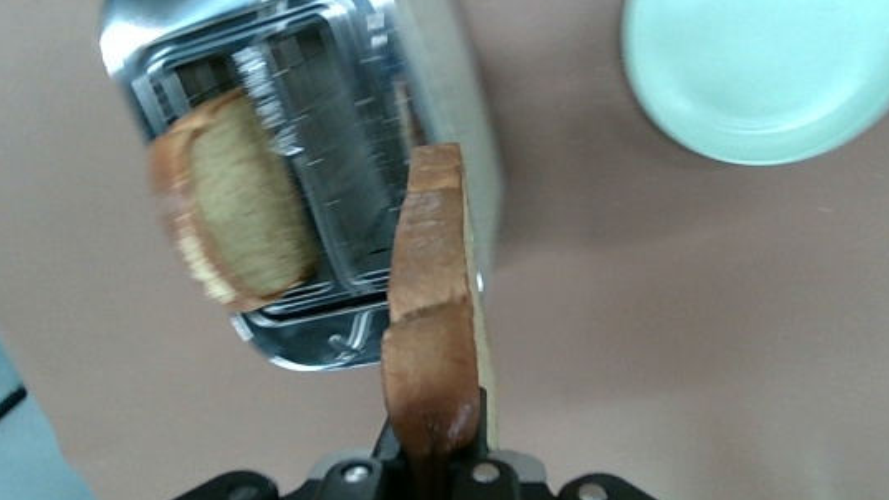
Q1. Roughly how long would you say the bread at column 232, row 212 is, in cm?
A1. 10.2 cm.

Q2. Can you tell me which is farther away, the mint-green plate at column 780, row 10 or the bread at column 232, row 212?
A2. The mint-green plate.

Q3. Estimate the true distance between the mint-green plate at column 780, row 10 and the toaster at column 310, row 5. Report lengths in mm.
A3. 329 mm.

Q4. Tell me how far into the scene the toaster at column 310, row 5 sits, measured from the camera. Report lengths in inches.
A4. 11.8 in.

